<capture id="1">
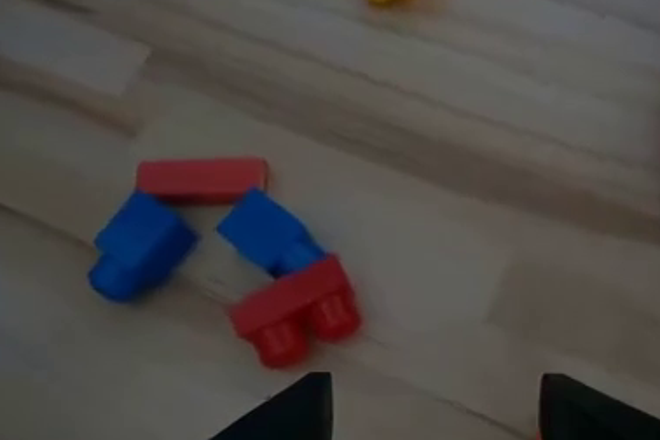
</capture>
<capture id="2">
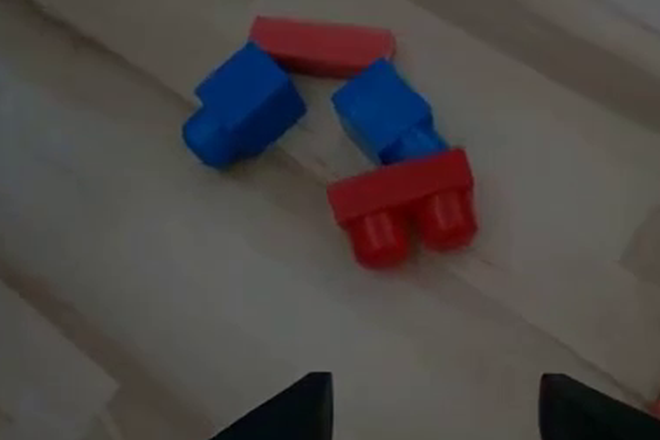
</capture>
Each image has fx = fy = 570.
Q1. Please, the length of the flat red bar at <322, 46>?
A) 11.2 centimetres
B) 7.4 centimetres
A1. B

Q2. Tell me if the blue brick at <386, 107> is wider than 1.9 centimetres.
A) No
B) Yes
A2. B

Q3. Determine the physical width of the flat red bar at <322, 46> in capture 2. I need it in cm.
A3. 2.7 centimetres.

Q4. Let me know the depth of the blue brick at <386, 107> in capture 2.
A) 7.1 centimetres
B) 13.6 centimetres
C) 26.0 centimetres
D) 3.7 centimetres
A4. C

